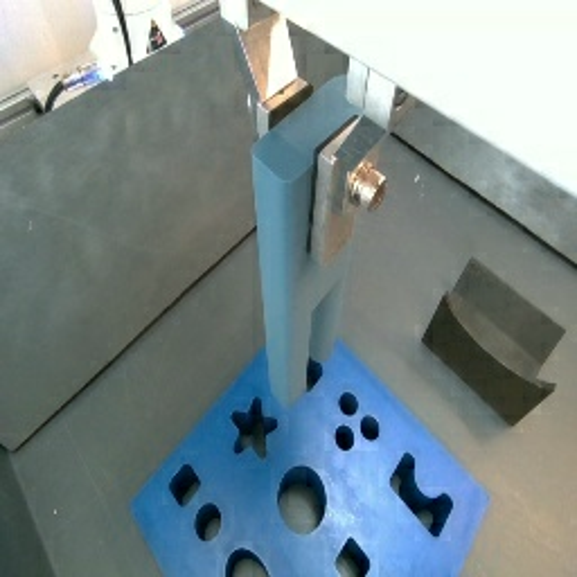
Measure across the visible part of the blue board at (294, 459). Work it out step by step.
Actual span ≈ 26.9 cm
Edges: (165, 459), (456, 459)
Span in pixels = 456 - 165 = 291 px
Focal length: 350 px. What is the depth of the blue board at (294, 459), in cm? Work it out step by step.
Distance = focal length · actual span / span in pixels = 350 · 26.9 / 291 = 32.4 cm
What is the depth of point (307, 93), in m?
0.131
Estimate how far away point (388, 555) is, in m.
0.291
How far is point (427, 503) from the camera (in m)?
0.323
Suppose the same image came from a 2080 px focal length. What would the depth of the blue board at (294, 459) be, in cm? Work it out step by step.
Distance = focal length · actual span / span in pixels = 2080 · 26.9 / 291 = 192.3 cm
